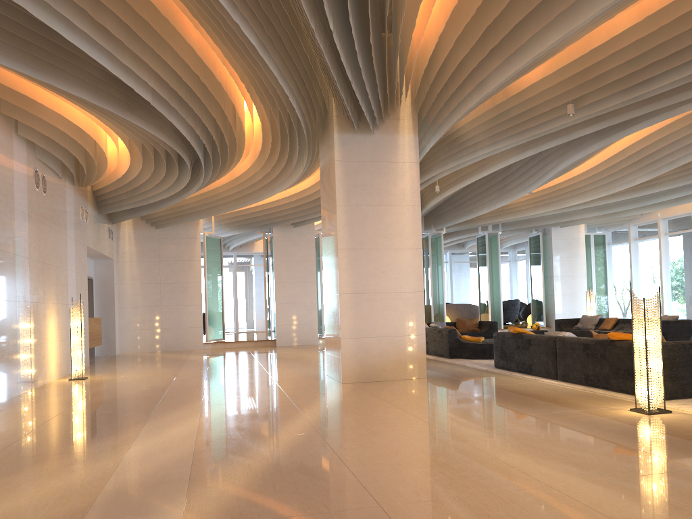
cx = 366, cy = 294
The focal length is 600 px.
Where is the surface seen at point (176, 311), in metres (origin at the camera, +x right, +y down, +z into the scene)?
(-5.48, 0.49, 17.27)

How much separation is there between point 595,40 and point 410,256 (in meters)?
3.56

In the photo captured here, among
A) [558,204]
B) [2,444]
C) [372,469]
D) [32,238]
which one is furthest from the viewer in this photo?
[558,204]

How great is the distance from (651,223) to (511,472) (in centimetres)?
1781

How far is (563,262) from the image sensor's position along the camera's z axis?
20.0 meters

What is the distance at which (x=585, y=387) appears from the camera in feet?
23.2

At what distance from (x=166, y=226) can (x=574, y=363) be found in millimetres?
12750

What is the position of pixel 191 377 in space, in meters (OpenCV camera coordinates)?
(-2.88, 1.37, 9.86)

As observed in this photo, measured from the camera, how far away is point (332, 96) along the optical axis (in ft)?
26.7

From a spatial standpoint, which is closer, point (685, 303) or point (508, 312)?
point (685, 303)

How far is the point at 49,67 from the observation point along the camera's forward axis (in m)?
6.21

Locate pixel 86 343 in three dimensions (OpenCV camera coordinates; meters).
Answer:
(-5.92, 1.04, 12.64)

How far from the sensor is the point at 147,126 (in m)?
7.99

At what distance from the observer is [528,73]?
25.5 ft

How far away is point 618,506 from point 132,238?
16.3 metres

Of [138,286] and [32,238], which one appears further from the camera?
[138,286]

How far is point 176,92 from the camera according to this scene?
7.47 meters

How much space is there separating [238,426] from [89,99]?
419cm

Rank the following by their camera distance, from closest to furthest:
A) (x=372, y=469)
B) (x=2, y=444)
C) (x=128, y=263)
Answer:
(x=372, y=469) < (x=2, y=444) < (x=128, y=263)

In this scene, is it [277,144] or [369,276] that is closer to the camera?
[369,276]

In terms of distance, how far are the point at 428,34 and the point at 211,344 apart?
497 inches

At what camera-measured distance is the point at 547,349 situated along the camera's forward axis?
796 cm

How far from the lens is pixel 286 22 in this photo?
599cm
